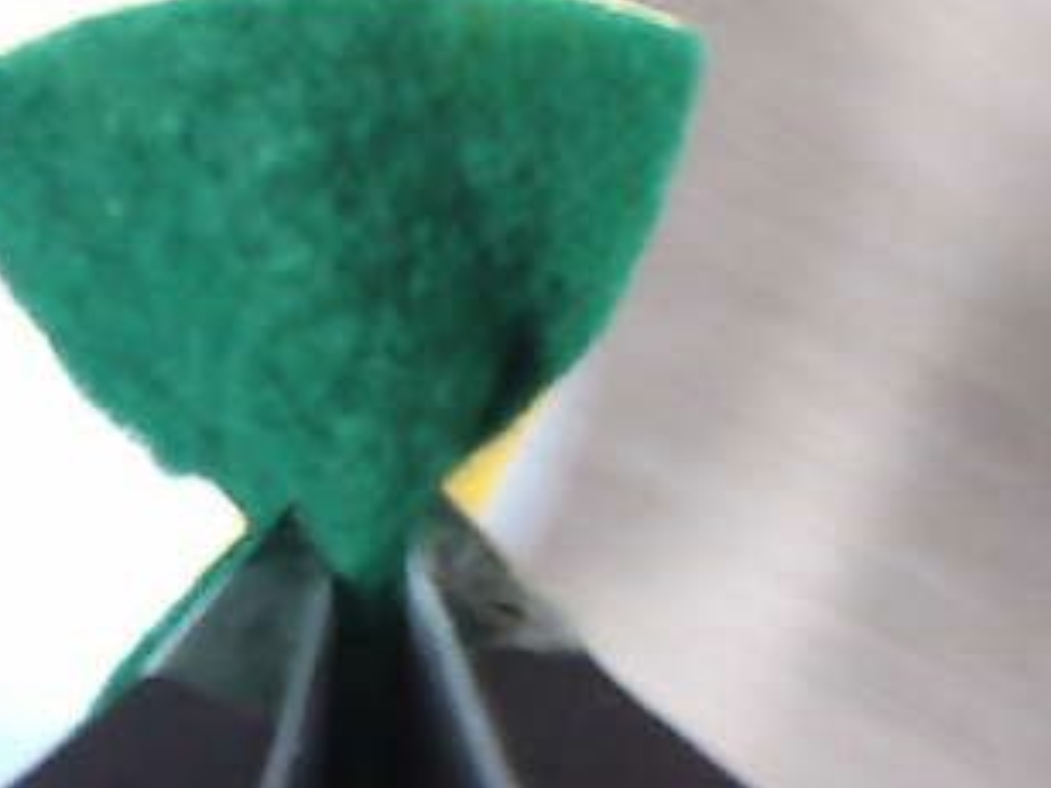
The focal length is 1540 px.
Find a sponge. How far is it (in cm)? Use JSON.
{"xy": [323, 217], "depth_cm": 12.5}
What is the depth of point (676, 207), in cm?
30.9
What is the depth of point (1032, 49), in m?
0.30
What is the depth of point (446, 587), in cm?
11.0
